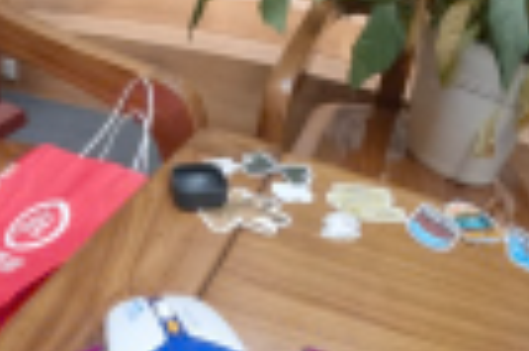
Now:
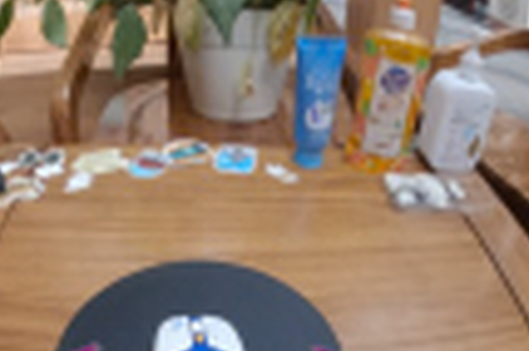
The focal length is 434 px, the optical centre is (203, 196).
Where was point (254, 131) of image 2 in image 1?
[475, 198]
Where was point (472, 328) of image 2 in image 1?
out of view
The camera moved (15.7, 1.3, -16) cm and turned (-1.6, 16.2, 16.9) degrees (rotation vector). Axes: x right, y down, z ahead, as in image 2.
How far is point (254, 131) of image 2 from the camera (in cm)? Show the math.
Same point in image 1: (475, 198)
Lens distortion: too large to triangulate
Depth ≈ 96.0 cm
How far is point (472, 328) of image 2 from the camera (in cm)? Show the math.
Same point in image 1: out of view, so can't triangulate
Depth ≈ 31.2 cm
